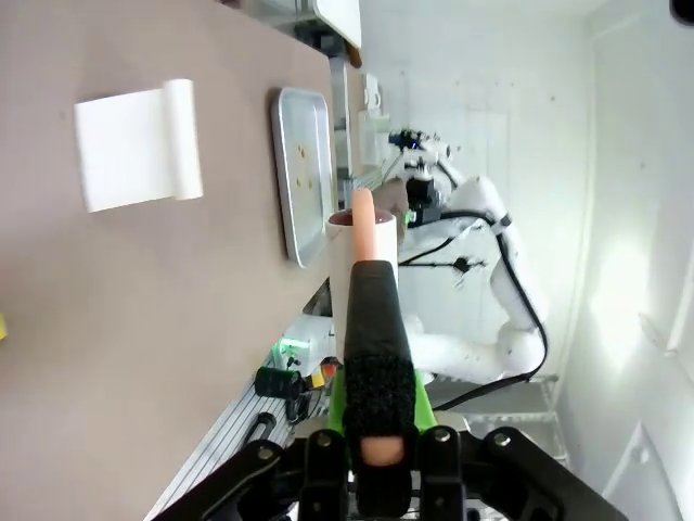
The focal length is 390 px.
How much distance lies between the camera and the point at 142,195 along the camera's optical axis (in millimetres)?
322

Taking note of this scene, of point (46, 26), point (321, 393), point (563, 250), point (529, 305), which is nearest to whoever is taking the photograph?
point (46, 26)

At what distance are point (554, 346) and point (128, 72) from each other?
169.37 inches

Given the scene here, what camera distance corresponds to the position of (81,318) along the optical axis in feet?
0.99

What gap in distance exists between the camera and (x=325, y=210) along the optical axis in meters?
1.02

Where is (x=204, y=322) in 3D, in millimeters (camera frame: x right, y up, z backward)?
(-193, -76, -506)

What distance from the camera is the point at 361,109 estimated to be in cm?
217.9

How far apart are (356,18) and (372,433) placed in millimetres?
1598

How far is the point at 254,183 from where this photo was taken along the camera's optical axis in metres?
0.64

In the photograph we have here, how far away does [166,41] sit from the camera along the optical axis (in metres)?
0.38

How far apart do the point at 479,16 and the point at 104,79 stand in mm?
3728

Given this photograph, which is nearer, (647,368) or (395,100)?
(647,368)

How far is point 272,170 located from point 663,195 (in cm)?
248.9

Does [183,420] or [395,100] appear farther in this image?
[395,100]

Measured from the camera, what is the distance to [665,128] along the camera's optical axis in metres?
1.79

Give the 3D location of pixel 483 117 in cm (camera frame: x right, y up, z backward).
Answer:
(124.8, 136.8, -329.4)

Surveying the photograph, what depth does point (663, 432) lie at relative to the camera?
1.66 meters

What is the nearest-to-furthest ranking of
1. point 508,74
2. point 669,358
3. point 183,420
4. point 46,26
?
point 46,26, point 183,420, point 669,358, point 508,74

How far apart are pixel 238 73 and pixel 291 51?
0.26 m

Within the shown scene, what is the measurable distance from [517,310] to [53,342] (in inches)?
36.14

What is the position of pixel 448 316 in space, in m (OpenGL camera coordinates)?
(1.012, -0.495, -3.831)

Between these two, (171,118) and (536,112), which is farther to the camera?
(536,112)

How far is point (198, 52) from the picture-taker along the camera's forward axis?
447 millimetres
